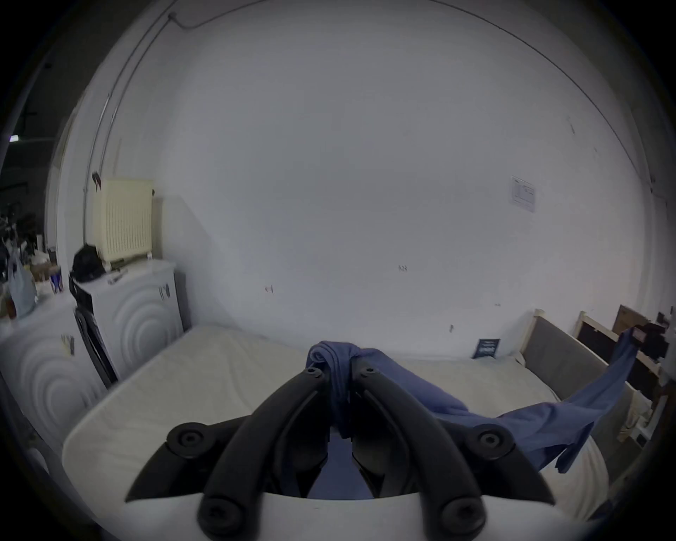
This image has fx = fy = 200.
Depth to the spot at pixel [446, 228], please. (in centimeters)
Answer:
approx. 84.2 centimeters
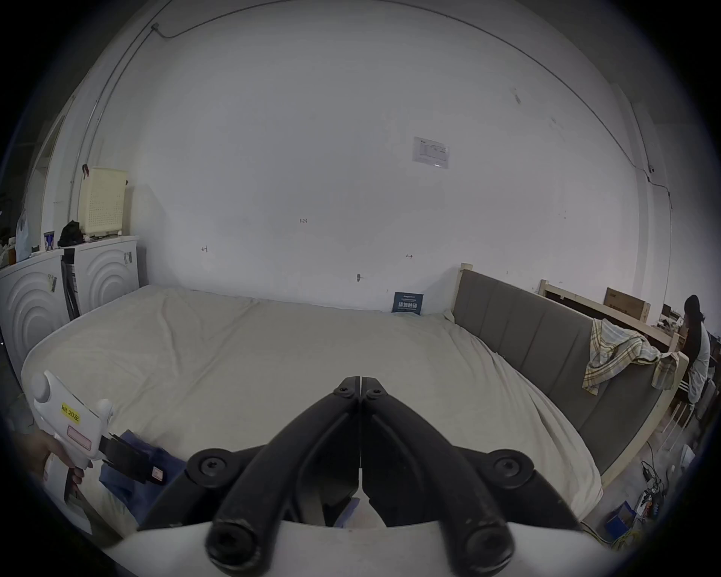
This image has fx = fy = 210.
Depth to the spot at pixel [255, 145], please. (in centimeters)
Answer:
approx. 97.3 centimeters
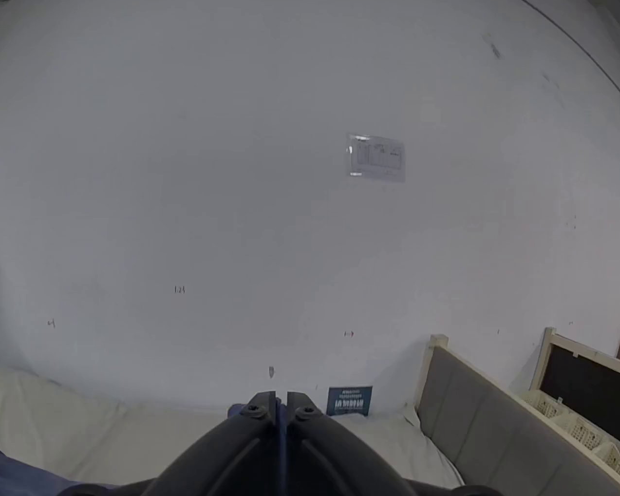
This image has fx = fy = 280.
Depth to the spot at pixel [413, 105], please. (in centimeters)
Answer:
approx. 99.0 centimeters
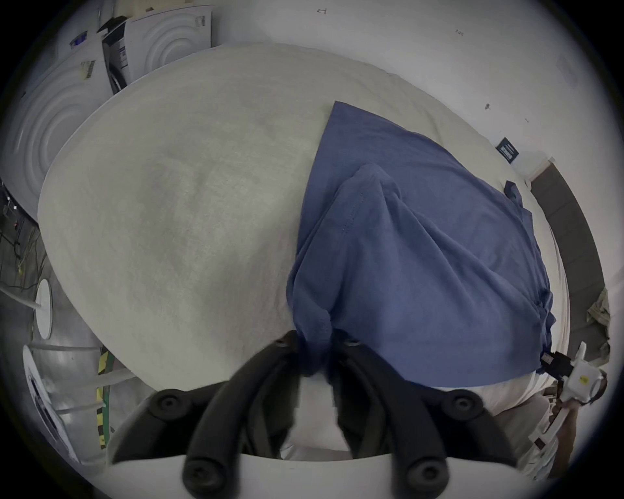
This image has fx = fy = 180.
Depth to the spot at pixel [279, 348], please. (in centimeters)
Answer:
approx. 8.4 centimeters
